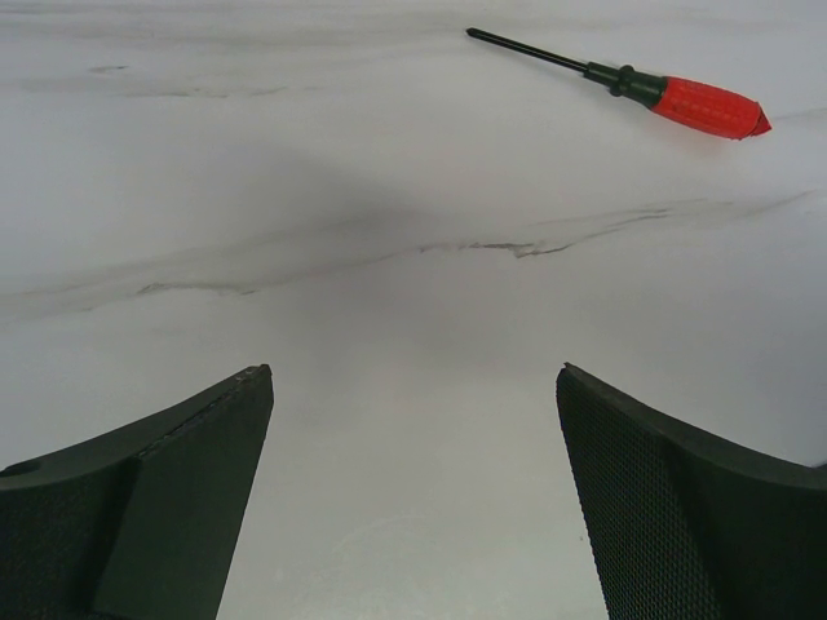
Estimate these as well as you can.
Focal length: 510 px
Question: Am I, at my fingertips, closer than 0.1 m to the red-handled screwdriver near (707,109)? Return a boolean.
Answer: false

